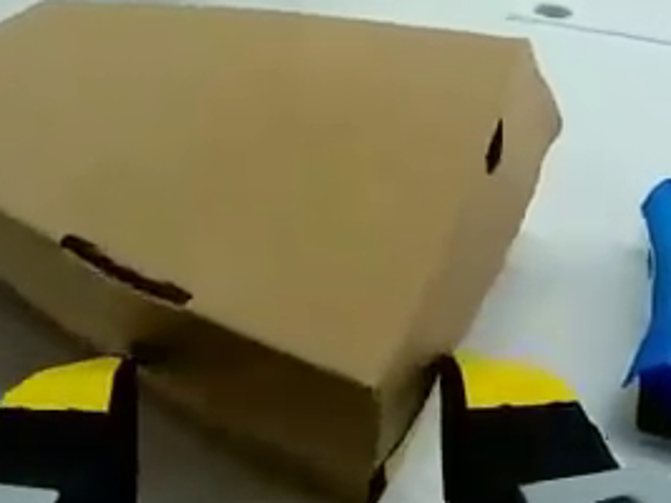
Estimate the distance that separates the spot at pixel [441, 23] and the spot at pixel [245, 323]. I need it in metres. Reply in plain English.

About 0.406 m apart.

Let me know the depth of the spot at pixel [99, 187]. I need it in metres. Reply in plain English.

Close to 0.125 m.

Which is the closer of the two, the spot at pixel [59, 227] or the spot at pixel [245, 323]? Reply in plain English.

The spot at pixel [245, 323] is closest.

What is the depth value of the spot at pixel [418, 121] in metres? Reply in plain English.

It's about 0.134 m away.

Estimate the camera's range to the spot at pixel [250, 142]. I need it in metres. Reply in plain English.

Its depth is about 0.134 m.

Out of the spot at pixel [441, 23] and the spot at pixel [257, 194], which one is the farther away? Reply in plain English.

The spot at pixel [441, 23] sits farther back.

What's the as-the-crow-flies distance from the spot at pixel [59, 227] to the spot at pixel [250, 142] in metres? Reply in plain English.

0.054 m

